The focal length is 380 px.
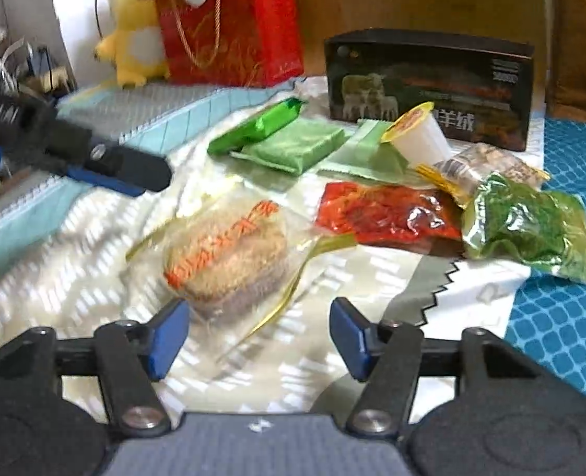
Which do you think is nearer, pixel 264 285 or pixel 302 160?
pixel 264 285

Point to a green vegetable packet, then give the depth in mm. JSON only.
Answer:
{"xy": [529, 223], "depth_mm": 175}

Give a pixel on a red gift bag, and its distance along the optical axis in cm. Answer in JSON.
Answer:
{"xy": [231, 20], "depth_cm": 47.5}

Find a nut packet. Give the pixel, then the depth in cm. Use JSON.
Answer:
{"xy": [487, 163], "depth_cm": 22.6}

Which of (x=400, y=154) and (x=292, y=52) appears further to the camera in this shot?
(x=292, y=52)

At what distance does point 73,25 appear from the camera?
28.50 inches

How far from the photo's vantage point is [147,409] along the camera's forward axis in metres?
0.06

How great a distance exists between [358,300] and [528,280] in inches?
3.50

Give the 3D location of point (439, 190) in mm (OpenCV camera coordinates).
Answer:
(88, -27, 221)

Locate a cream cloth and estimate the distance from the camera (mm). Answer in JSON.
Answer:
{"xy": [69, 254], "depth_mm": 226}

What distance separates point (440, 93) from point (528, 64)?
0.284 ft

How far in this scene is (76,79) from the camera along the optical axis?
2.560 feet

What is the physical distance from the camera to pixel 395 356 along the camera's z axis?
3.19 inches

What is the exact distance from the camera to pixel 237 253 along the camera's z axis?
17.5 centimetres

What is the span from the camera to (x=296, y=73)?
570 mm

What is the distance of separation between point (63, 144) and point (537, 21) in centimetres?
50.0

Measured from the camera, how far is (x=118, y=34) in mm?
568

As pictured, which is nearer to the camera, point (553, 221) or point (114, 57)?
point (553, 221)

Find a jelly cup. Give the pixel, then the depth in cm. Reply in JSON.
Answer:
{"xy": [419, 134], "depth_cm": 23.9}

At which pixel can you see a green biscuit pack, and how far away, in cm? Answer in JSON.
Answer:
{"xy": [262, 124], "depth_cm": 30.5}

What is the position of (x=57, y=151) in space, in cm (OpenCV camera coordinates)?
(-9.0, -3.3, 12.7)

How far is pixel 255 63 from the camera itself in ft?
1.65

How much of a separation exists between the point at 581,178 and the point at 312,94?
329mm
